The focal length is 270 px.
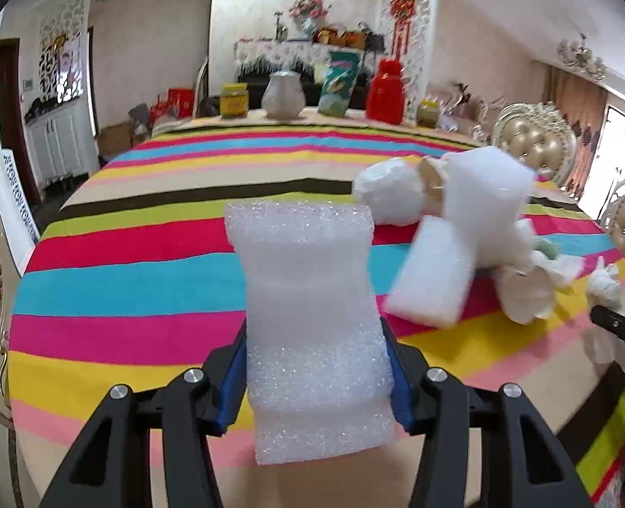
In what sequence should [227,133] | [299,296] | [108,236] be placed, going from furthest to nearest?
[227,133]
[108,236]
[299,296]

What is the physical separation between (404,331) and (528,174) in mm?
159

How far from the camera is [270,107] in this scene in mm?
685

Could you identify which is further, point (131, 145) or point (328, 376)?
point (131, 145)

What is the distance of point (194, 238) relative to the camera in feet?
0.809

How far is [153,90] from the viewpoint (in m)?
2.582

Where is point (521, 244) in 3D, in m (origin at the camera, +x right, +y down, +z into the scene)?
(0.186, -0.010, 0.185)

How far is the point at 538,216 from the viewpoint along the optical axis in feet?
1.274

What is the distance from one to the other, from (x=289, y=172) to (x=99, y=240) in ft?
0.917

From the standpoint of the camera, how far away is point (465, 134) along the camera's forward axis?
8.618 ft

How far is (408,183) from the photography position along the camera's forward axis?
25.2 centimetres

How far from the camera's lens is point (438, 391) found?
65mm

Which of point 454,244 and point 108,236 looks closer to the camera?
point 454,244

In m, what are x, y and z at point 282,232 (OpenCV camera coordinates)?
(-0.011, -0.008, 0.096)

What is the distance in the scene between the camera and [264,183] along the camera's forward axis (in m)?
0.351

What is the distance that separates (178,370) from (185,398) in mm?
98

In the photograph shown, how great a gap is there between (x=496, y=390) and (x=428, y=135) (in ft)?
2.740

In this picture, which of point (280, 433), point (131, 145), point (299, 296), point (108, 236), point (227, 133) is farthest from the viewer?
point (131, 145)

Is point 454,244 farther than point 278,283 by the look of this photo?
Yes

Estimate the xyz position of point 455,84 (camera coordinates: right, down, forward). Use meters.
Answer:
(2.012, -2.429, 2.840)

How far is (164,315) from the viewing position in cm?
17.2

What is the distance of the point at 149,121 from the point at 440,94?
3.922 m

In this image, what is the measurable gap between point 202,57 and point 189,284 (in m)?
3.622
